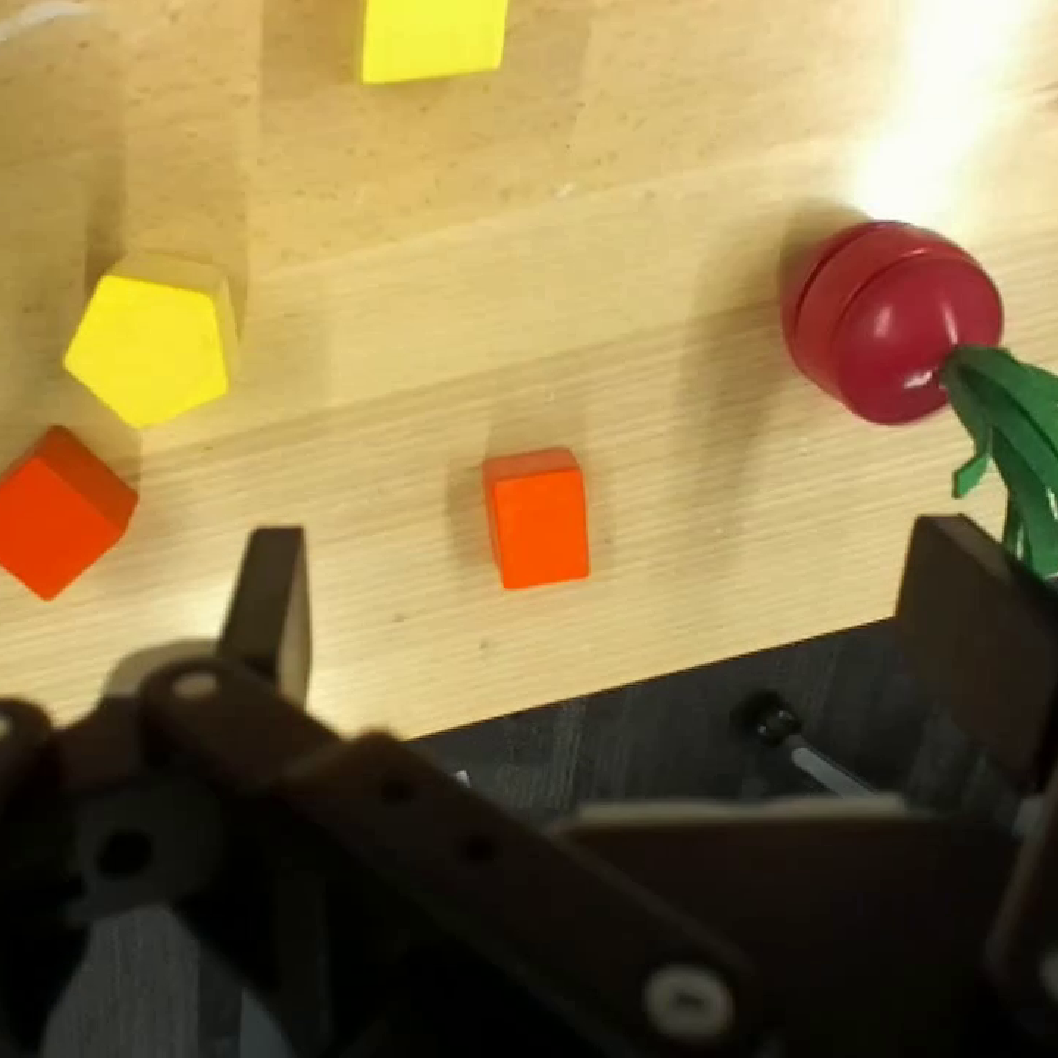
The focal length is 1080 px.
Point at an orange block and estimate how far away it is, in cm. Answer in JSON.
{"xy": [538, 520], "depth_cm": 34.0}
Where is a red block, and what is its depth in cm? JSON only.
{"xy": [49, 513], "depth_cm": 32.2}
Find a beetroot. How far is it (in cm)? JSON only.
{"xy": [891, 324], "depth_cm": 29.4}
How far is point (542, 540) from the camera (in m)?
0.343
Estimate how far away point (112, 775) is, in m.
0.101
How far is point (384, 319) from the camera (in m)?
0.331
